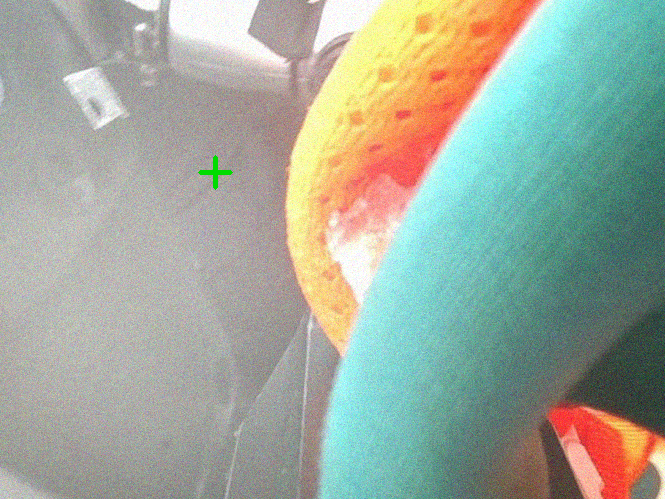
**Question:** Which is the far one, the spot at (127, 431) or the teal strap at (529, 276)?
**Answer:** spot at (127, 431)

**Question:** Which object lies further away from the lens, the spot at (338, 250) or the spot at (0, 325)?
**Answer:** spot at (0, 325)

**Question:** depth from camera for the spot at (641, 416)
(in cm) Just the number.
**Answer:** 6.0

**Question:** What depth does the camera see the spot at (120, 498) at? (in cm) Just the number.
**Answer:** 21.1

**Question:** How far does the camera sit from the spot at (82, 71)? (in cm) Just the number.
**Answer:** 21.9

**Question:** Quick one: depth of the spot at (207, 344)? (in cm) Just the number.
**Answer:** 28.1

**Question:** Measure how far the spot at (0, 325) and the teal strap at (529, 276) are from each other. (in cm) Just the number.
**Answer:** 17.5

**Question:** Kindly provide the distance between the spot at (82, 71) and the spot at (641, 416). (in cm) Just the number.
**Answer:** 22.8

